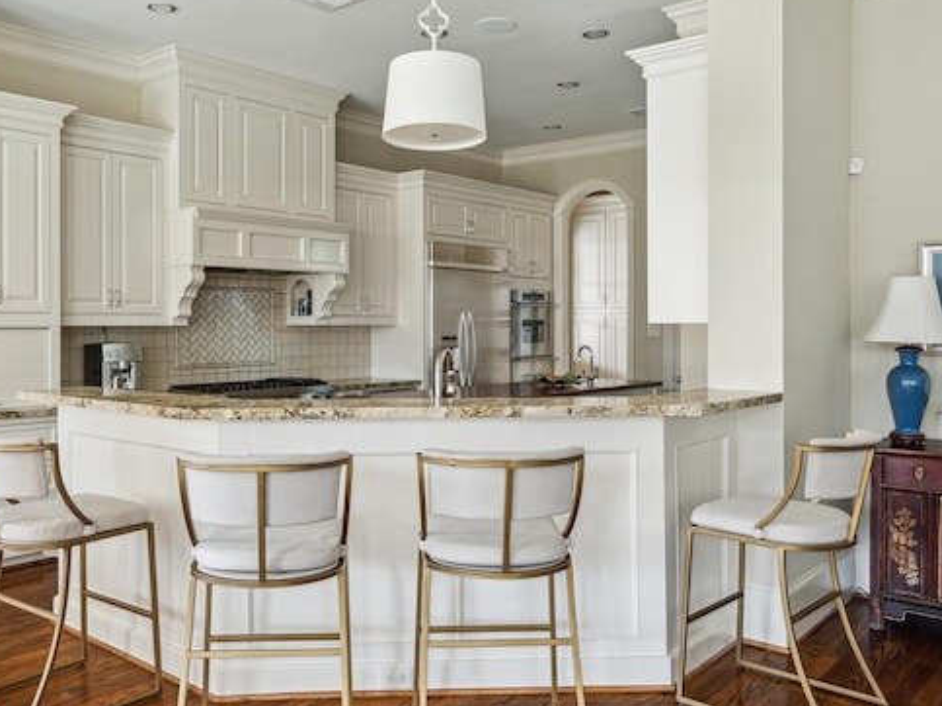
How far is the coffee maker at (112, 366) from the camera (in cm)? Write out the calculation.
Edge pixels: (82, 366), (141, 366)
True span ≈ 33.6 cm
Span in pixels = 141 − 82 = 59 px
Focal length ≈ 890 px
Depth = focal length × true span ÷ span in pixels = 890 × 33.6 ÷ 59 = 506.8 cm
